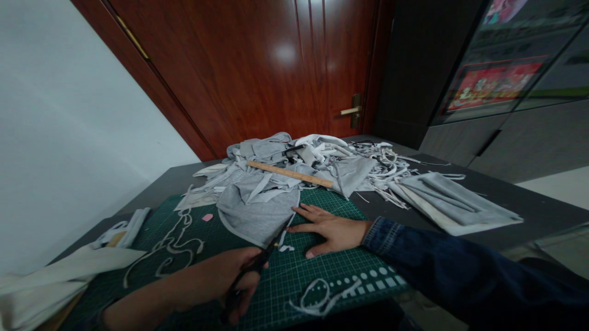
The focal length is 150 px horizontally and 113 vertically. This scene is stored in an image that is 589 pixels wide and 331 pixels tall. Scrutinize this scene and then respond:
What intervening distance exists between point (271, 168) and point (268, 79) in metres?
0.552

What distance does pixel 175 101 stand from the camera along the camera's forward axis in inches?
24.17

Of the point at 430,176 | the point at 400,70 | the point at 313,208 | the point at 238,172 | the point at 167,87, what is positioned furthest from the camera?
the point at 400,70

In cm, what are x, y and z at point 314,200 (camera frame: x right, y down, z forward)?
(4.1, 13.2, 42.0)

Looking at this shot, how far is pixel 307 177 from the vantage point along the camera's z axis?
450 mm

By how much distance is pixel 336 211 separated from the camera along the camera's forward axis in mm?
373

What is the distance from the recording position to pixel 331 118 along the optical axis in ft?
2.681

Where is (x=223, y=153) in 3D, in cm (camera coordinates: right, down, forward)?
(-42.8, -9.8, 80.2)

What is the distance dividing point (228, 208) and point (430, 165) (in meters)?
0.694

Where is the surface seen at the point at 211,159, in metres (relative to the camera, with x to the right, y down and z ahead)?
(-0.496, -0.047, 0.809)

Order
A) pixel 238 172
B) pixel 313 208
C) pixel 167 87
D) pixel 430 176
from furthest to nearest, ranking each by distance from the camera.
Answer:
pixel 167 87 > pixel 238 172 > pixel 430 176 > pixel 313 208

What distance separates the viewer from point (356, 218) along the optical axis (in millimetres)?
350

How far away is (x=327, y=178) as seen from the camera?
0.443 metres

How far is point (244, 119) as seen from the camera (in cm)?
72.9

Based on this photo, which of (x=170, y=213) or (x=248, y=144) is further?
(x=248, y=144)

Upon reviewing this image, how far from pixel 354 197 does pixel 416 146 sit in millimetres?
504

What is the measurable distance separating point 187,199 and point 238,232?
10.36 inches

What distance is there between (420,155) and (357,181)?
0.360 metres

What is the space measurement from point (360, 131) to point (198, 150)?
929 millimetres

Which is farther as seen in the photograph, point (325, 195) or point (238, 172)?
point (238, 172)

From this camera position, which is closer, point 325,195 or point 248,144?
point 325,195

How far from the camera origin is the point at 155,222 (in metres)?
0.396

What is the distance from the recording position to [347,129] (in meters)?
0.875
